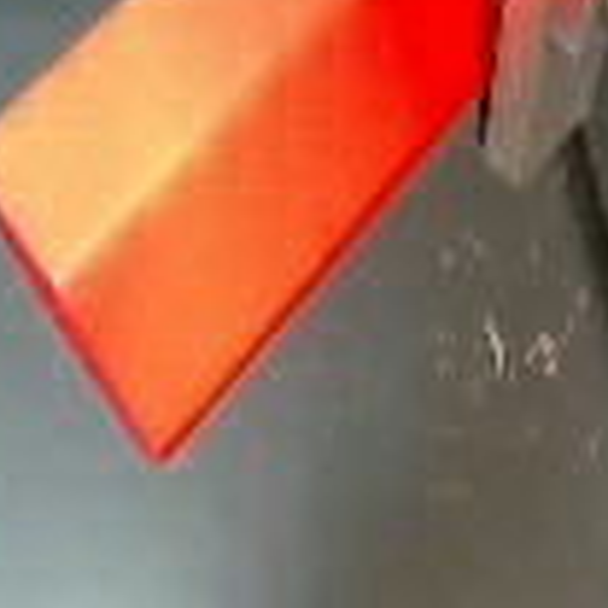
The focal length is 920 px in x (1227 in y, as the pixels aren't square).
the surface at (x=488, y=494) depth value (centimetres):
24.6
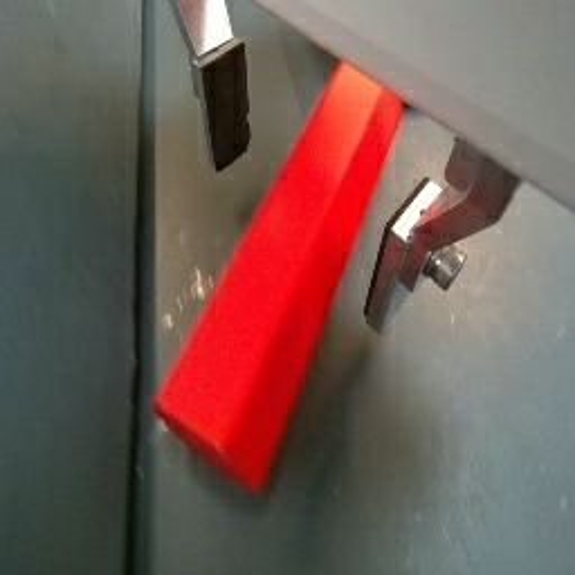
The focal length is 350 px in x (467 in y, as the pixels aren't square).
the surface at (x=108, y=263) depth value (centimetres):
14.1
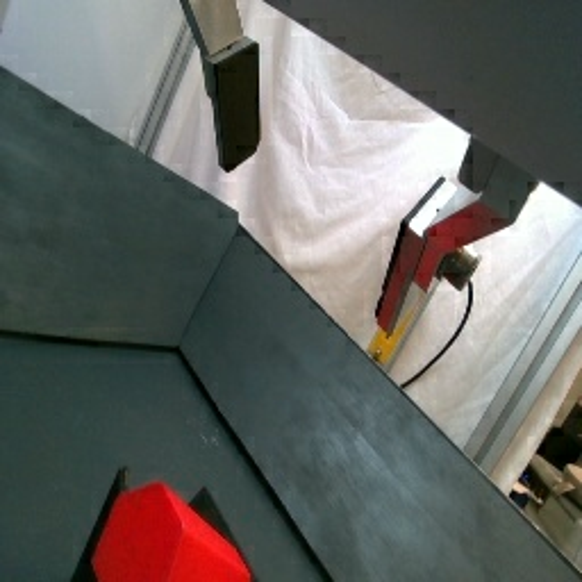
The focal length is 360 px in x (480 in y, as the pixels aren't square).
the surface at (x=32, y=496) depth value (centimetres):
25.7
